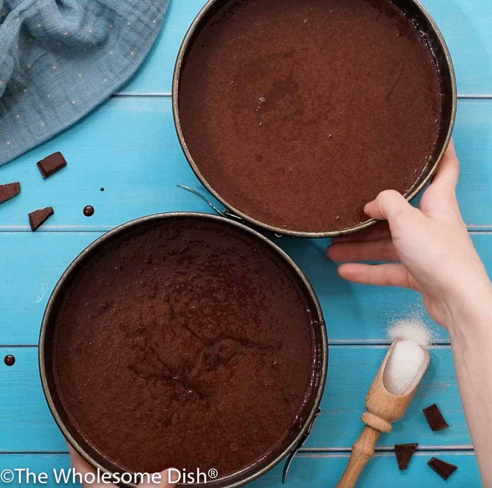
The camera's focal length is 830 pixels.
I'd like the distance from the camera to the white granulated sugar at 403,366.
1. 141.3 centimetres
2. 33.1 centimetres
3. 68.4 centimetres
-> 3
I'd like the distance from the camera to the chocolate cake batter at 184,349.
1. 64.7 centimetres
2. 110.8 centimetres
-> 1
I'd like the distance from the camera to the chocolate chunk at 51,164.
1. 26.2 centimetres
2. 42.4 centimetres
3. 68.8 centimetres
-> 3
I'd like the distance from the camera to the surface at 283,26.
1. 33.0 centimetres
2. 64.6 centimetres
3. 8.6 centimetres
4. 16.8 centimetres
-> 2
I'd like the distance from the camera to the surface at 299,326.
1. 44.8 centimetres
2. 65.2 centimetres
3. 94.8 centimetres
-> 2
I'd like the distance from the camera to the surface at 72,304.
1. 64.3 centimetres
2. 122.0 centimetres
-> 1
